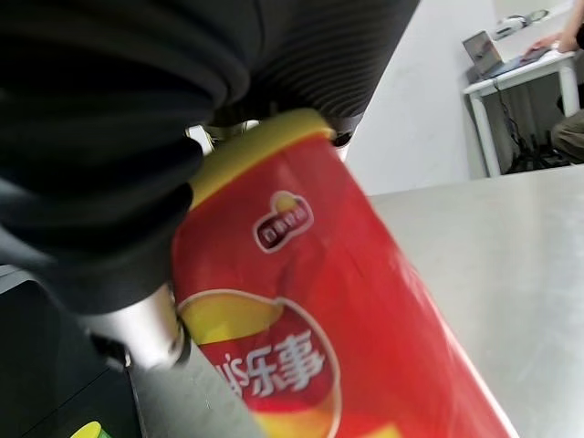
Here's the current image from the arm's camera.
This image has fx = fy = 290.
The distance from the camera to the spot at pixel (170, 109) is 5.3 cm.
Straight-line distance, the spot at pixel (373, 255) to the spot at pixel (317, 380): 3.6 cm.
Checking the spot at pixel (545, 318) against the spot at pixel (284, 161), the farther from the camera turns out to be the spot at pixel (545, 318).
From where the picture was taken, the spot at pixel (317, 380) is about 7.6 cm away.
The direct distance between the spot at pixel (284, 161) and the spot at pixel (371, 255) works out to 3.4 cm.
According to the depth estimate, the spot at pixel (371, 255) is 7.6 cm from the camera.
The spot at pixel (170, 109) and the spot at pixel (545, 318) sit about 32.0 cm from each other.
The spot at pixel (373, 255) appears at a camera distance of 7.6 cm.
